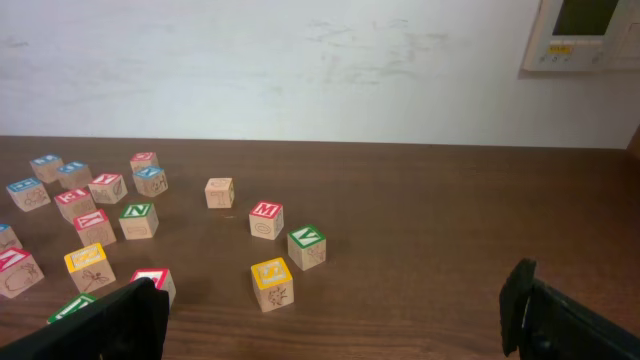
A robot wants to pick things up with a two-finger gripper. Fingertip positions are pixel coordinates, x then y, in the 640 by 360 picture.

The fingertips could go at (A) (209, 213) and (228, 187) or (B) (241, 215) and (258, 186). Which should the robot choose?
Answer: A

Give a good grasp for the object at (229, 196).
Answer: [[191, 203], [250, 195]]

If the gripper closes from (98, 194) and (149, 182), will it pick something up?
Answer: No

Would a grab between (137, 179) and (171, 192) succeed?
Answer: Yes

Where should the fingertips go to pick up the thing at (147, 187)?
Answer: [[129, 192], [174, 181]]

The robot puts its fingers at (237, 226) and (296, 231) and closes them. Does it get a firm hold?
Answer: Yes

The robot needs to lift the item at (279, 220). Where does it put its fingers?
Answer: [[247, 221], [288, 230]]

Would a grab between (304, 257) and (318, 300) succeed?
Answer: No

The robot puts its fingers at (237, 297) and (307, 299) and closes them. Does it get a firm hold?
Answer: Yes

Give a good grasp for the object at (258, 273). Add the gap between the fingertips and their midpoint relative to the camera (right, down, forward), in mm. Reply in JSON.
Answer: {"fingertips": [[245, 301], [299, 282]], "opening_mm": 53, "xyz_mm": [-41, 105, 301]}

